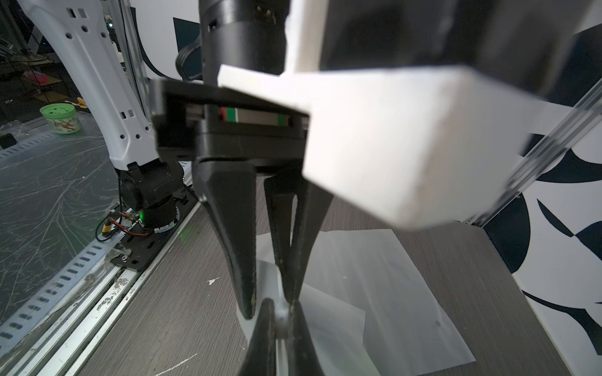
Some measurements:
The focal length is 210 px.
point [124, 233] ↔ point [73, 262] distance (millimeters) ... 77
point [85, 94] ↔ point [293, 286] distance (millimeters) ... 339
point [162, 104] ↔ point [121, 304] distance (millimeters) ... 369
